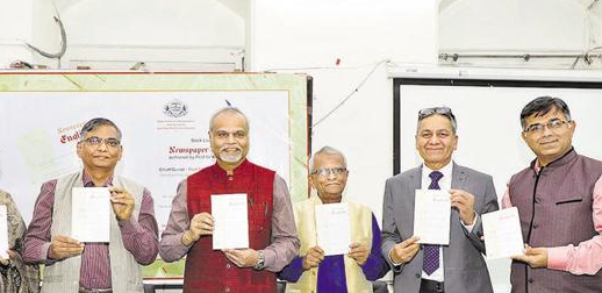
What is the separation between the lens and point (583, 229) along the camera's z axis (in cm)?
292

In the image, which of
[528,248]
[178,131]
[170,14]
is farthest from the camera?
[170,14]

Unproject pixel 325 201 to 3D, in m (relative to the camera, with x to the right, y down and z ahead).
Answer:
(0.13, 0.29, 3.42)

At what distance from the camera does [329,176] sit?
3331 millimetres

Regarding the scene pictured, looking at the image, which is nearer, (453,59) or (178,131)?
(178,131)

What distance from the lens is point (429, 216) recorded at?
308 centimetres

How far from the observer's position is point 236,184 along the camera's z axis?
3121 mm

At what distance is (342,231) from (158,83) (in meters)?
2.08

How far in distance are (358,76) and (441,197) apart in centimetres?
232

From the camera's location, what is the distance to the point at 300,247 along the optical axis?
10.9 ft

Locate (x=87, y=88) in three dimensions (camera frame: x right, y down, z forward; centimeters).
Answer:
(-152, -41, 466)

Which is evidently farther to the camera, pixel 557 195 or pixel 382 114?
pixel 382 114

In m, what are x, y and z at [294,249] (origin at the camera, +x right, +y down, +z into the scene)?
(-0.03, 0.48, 3.06)

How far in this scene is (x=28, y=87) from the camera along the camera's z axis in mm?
4613

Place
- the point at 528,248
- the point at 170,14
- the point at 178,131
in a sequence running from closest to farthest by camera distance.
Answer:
1. the point at 528,248
2. the point at 178,131
3. the point at 170,14

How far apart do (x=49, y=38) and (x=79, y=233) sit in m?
3.01

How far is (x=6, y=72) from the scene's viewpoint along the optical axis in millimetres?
4602

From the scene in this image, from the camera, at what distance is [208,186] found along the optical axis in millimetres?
3109

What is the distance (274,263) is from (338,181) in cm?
60

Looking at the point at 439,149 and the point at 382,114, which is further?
the point at 382,114

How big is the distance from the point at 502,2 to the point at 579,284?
3.69 m

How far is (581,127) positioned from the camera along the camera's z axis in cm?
531

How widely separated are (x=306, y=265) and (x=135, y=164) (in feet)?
6.29
